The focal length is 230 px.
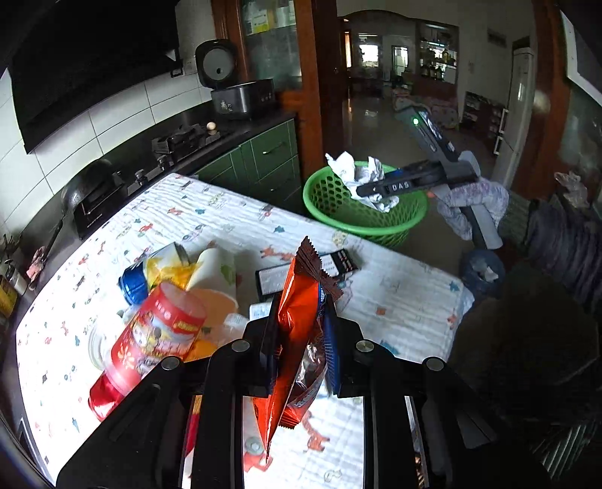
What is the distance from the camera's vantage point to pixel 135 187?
0.64 m

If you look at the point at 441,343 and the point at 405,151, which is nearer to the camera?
the point at 441,343

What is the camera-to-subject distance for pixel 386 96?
4.27m

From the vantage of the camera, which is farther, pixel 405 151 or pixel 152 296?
pixel 405 151

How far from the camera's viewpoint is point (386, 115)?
3446 mm

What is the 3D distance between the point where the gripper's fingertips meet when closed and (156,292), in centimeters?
14.5

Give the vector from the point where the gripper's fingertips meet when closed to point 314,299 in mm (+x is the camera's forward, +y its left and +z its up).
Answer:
(-35, -5, 11)

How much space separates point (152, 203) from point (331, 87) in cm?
104.9

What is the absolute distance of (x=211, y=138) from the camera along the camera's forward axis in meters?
0.87

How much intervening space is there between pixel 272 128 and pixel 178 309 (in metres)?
1.01

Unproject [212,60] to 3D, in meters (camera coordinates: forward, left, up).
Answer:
(0.879, 0.485, 0.969)

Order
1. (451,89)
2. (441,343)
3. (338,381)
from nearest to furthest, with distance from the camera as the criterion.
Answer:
(338,381), (441,343), (451,89)

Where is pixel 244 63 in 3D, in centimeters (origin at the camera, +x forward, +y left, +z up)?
(101.0, 33.7, 103.7)

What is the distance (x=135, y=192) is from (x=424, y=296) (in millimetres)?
835

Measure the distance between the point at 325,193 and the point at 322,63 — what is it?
814 millimetres

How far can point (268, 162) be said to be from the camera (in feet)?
3.49

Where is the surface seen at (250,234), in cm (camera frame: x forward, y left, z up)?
(38.8, 8.9, 1.4)

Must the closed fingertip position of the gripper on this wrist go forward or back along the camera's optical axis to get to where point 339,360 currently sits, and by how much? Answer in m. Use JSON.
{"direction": "back", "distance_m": 0.057}

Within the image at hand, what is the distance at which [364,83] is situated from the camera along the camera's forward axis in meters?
4.37

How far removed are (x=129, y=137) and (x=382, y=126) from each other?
319.8 centimetres

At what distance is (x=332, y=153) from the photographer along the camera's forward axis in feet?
4.30

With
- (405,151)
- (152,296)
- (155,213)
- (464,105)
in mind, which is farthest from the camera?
(464,105)

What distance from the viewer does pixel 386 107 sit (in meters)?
3.81

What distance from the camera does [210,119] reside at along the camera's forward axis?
1.12 meters

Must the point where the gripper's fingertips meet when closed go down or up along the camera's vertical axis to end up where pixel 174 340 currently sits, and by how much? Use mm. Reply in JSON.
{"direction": "down", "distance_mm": 55}

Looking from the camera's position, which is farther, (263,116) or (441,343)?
(263,116)

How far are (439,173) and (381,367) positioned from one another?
23.6 cm
